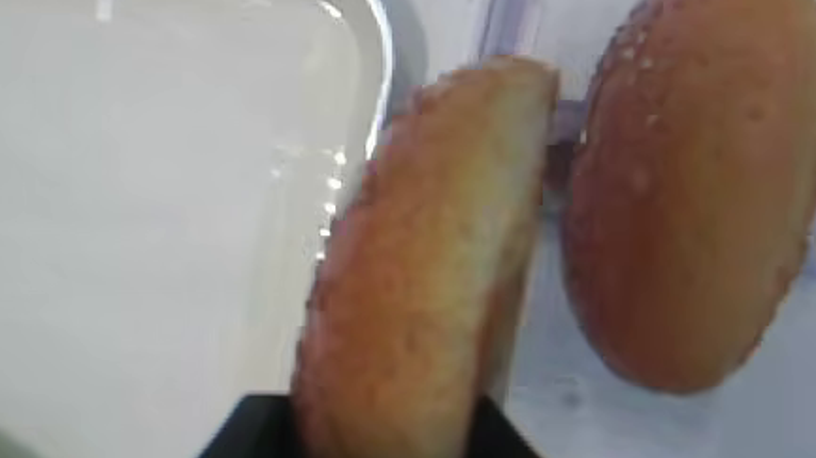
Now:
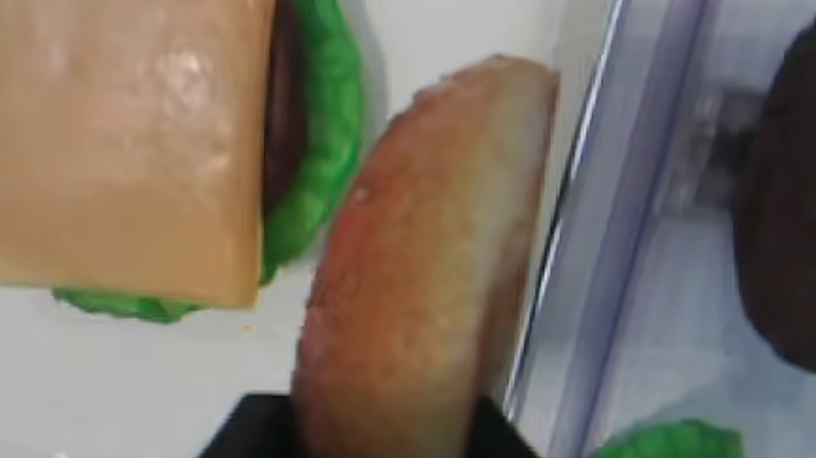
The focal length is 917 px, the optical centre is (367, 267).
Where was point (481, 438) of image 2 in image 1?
on the gripper
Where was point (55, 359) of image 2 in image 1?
out of view
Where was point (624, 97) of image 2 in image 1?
out of view
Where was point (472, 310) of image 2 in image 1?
moved
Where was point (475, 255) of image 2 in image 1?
moved
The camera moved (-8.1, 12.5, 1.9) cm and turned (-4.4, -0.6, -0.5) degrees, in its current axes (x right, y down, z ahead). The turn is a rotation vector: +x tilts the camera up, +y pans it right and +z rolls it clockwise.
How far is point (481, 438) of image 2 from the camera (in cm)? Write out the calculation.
In image 1: it moves with the camera, so can't triangulate
Depth ≈ 10.4 cm
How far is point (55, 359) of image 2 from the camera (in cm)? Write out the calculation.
In image 1: out of view, so can't triangulate
Depth ≈ 29.0 cm
